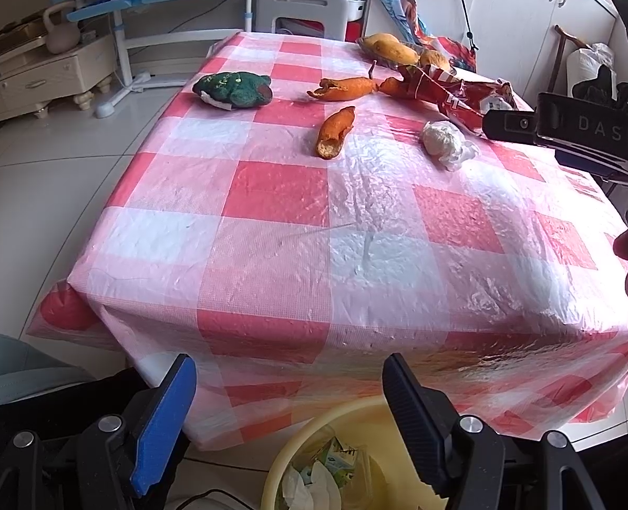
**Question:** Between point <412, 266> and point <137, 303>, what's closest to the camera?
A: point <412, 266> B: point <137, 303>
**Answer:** B: point <137, 303>

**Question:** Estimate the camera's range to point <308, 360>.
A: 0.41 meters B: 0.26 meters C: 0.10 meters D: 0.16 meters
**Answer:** D: 0.16 meters

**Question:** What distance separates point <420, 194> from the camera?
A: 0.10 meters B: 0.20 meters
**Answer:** B: 0.20 meters

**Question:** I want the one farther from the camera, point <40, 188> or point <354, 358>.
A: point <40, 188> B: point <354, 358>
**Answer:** A: point <40, 188>

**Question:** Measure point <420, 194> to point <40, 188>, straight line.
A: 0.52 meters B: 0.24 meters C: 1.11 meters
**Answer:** C: 1.11 meters

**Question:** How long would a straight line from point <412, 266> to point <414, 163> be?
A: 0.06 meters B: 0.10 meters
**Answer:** B: 0.10 meters

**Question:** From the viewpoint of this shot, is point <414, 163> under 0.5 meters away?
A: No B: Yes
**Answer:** B: Yes

